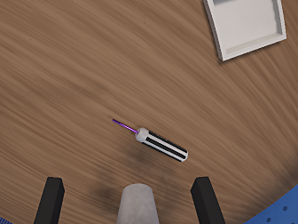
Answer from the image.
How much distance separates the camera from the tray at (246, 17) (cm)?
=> That's 19.3 centimeters.
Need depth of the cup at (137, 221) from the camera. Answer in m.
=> Approximately 0.249 meters.
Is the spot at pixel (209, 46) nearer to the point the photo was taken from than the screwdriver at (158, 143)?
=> yes
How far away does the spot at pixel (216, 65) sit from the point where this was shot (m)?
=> The camera is 0.223 meters from the spot at pixel (216, 65).
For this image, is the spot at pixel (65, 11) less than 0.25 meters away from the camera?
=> yes
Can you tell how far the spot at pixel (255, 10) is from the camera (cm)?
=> About 18.9 centimeters.
